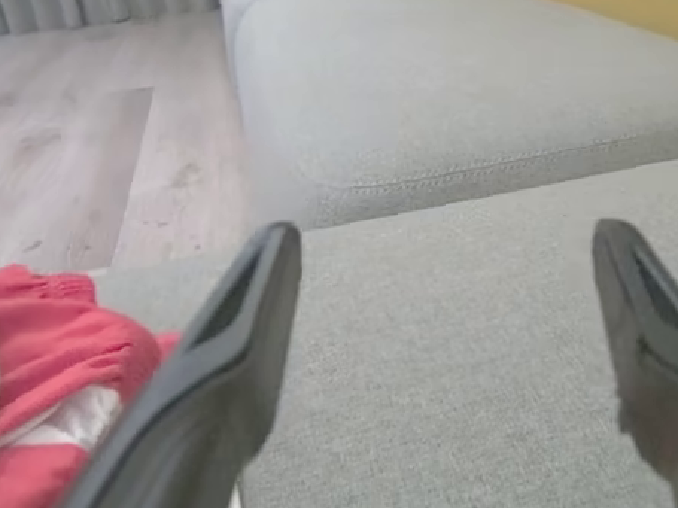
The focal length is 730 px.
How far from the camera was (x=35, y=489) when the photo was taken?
0.205 metres

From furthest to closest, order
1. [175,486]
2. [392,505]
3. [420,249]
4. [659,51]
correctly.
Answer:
[659,51], [420,249], [392,505], [175,486]

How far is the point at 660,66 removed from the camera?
2.447ft

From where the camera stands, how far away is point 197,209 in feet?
4.746

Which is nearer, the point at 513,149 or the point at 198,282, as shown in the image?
the point at 198,282

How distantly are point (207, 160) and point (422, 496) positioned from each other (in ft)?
4.885

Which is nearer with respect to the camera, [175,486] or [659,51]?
[175,486]

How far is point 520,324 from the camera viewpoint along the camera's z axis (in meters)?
0.325

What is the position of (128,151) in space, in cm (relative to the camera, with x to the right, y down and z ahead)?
(-49.4, -25.0, 181.0)

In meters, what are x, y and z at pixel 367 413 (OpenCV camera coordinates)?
(0.012, 0.062, 0.292)

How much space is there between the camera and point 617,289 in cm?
8.9

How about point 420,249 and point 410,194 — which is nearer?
point 420,249

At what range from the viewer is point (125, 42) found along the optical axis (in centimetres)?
301.2

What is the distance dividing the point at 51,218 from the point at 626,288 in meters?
1.544

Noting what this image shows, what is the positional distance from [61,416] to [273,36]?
100.6 centimetres

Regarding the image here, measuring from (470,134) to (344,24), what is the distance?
492 mm

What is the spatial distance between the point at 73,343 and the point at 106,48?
2.943m

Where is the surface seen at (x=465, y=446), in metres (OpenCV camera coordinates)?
(0.047, 0.070, 0.267)

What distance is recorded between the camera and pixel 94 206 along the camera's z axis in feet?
5.036

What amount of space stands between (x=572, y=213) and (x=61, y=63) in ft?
9.088

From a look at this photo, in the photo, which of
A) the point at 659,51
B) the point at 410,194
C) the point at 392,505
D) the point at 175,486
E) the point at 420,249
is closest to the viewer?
the point at 175,486

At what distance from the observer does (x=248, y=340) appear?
0.084 meters

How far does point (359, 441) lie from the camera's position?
0.915 feet
